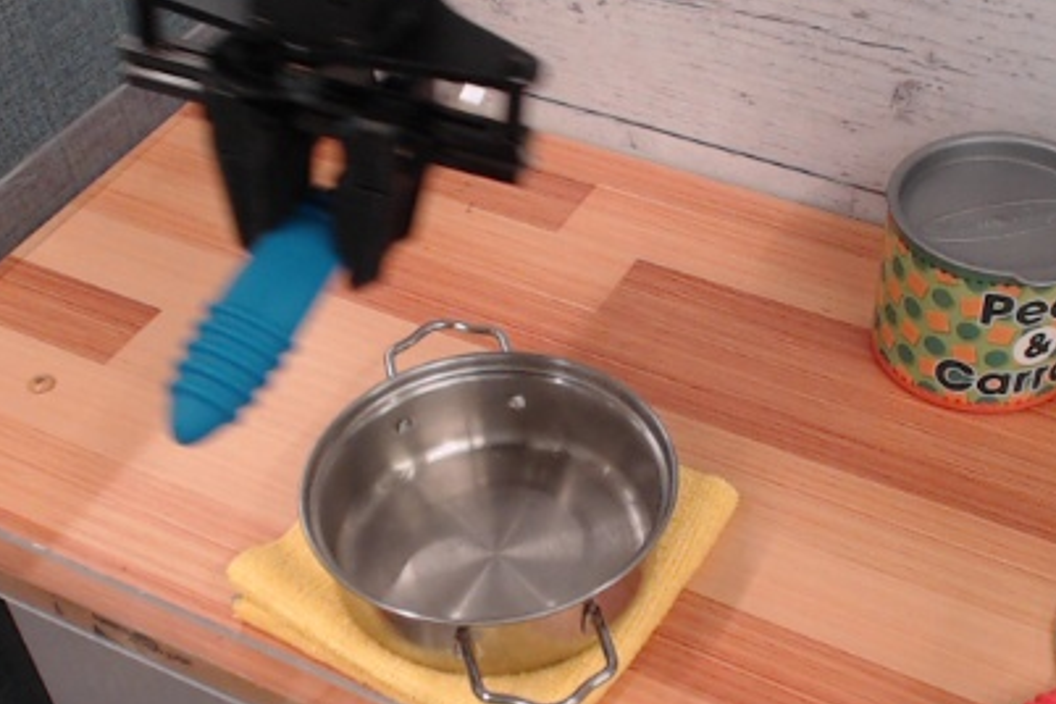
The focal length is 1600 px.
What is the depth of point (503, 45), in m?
0.363
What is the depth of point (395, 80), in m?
0.368
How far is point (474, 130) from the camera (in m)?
0.369
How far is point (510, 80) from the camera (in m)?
0.353
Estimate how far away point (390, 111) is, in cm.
36.4
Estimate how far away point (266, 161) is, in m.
0.380
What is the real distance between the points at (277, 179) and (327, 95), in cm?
2.8
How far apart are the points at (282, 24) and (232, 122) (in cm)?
3.0
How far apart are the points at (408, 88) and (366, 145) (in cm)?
1.7
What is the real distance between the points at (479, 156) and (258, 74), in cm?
5.5
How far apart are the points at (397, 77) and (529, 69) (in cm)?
3.3
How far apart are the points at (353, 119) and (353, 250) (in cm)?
3.3
